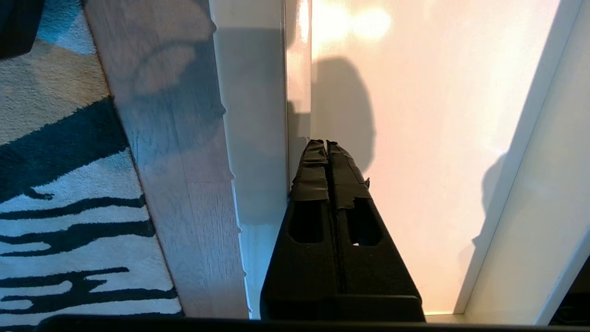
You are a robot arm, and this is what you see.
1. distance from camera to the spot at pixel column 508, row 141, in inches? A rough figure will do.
9 in.
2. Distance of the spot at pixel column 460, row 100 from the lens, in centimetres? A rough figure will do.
21 cm.
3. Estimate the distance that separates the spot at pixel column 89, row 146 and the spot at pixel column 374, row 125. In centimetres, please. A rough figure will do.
50 cm.
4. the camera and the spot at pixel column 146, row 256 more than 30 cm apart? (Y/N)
Y.
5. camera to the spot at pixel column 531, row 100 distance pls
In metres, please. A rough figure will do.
0.22 m.
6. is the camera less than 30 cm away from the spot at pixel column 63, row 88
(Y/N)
N.
